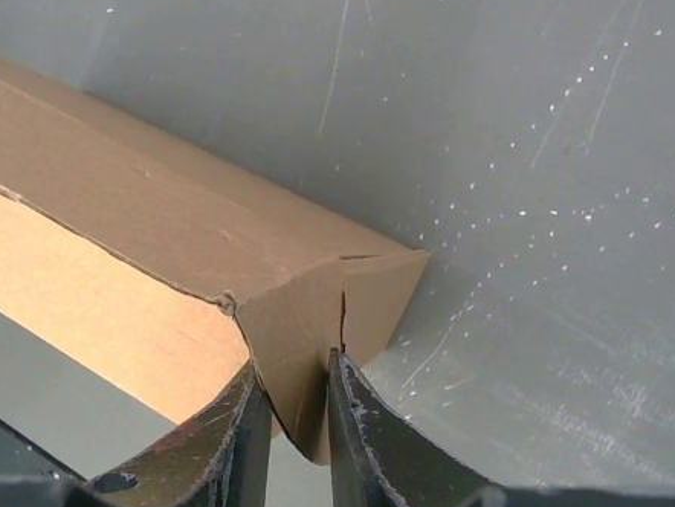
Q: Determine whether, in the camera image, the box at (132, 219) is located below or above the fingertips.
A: above
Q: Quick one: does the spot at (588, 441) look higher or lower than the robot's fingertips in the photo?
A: lower
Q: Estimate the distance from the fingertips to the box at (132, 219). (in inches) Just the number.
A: 2.3
